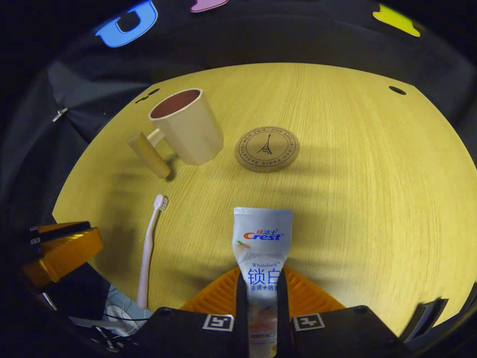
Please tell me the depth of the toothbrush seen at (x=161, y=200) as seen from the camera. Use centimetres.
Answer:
The camera is 22.9 cm from the toothbrush seen at (x=161, y=200).
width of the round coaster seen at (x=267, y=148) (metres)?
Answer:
That'd be about 0.095 m.
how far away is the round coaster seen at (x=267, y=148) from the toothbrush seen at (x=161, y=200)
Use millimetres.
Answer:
Looks like 177 mm.
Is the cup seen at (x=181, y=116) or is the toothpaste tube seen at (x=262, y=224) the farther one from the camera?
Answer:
Farther: the cup
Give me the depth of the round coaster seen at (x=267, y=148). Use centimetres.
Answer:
That's 25.5 cm.
